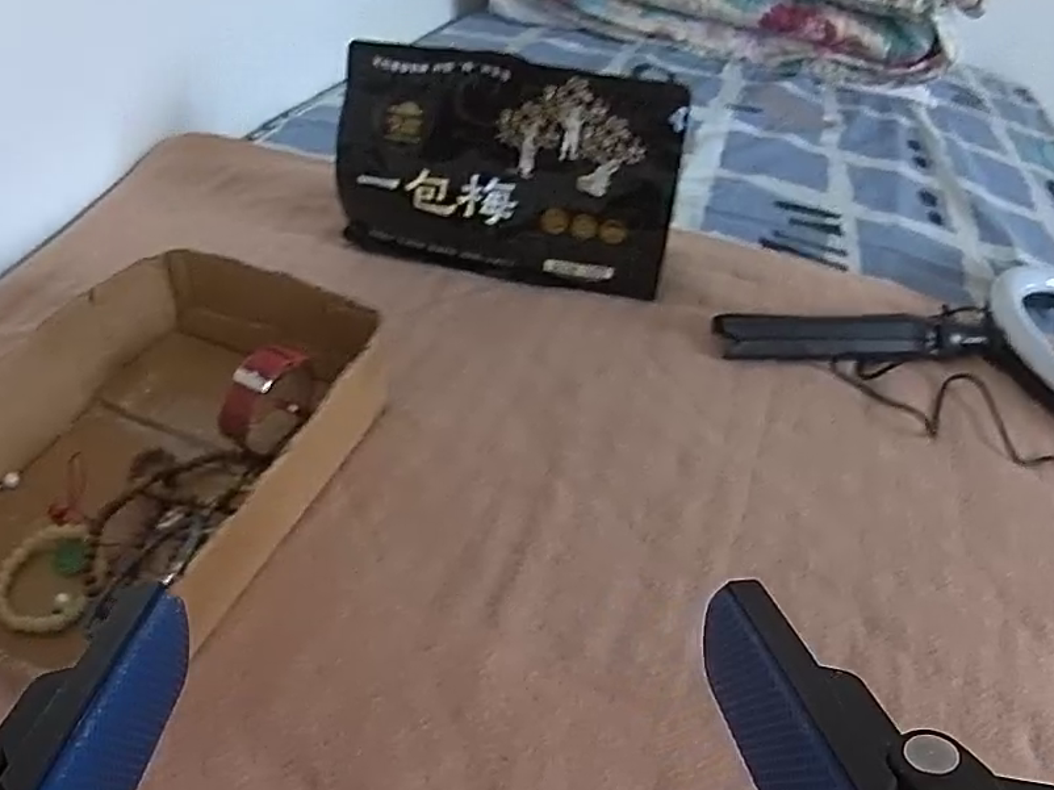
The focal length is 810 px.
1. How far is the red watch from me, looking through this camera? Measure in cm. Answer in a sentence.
From the look of it, the red watch is 39.1 cm from the camera.
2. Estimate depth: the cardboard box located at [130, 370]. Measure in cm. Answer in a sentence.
The picture puts the cardboard box located at [130, 370] at a depth of 47.3 cm.
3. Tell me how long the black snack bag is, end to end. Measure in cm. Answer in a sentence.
The actual length of the black snack bag is close to 23.4 cm.
